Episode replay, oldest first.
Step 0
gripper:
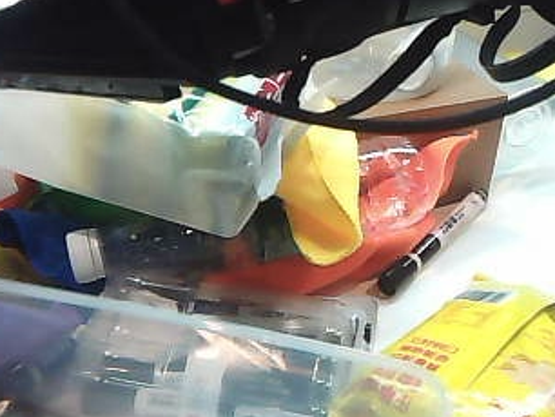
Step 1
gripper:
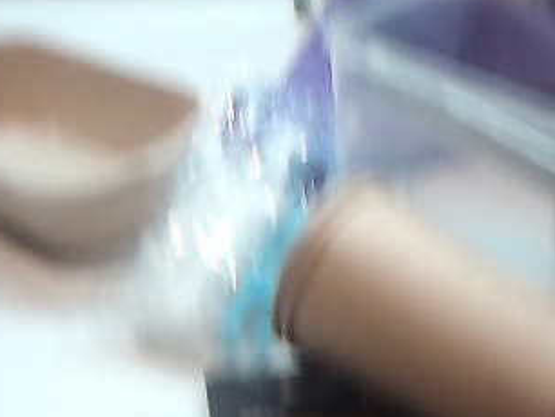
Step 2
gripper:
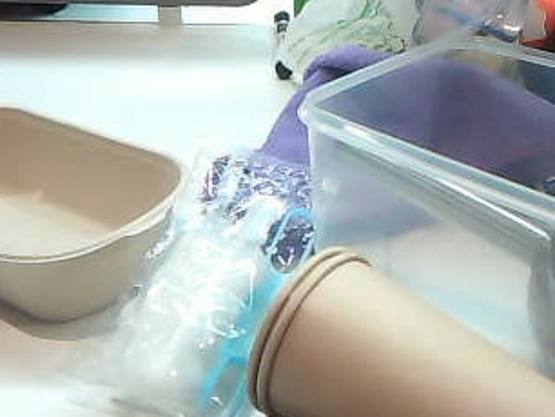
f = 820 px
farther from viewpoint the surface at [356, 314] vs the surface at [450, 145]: surface at [450, 145]
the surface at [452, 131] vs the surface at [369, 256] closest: surface at [369, 256]
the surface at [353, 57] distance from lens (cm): 47
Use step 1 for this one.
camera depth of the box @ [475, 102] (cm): 30
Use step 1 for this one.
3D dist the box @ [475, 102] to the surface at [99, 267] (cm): 19
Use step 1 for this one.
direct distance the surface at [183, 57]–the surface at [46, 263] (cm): 24
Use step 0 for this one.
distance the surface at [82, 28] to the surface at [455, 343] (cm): 28
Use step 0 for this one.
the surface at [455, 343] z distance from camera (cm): 44
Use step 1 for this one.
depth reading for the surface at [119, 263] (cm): 39
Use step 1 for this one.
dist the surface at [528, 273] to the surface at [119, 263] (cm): 19
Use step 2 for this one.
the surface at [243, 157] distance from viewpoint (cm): 45
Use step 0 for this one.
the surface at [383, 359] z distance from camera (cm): 37
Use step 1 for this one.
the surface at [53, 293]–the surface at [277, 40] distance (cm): 30
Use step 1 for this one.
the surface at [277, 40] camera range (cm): 61
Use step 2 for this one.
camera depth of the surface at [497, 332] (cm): 33
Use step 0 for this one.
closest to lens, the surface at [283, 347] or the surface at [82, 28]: surface at [82, 28]
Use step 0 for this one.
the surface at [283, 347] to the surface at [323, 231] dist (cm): 11
